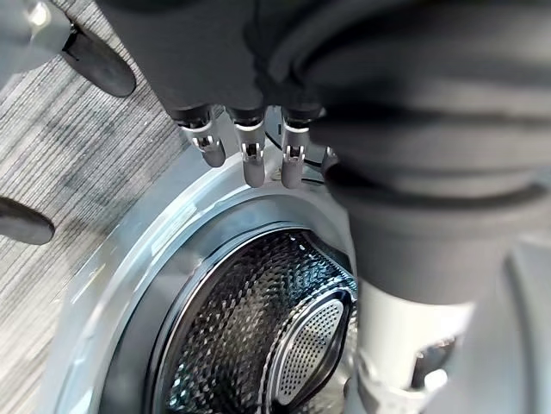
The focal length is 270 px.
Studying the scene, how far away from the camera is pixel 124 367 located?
0.325 metres

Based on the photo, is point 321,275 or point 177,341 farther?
point 321,275

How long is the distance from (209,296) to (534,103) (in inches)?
16.46

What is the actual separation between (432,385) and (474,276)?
5.1 cm

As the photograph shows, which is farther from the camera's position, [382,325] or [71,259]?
[71,259]

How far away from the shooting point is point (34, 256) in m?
0.525

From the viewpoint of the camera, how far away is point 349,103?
60 millimetres

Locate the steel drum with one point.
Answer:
(259,346)

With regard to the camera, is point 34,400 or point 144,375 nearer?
point 144,375

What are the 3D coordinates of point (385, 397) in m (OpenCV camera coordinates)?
(0.038, 0.064, 0.099)

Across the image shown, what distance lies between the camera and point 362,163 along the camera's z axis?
0.208 feet

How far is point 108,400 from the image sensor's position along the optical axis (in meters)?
0.307

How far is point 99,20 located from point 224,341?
573 millimetres

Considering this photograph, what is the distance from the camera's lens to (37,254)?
52.6 centimetres

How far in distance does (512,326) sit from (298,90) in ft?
0.524

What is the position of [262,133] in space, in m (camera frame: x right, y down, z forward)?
(-0.011, -0.050, 0.150)

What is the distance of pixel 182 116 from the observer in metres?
0.107

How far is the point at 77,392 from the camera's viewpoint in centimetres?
32.3
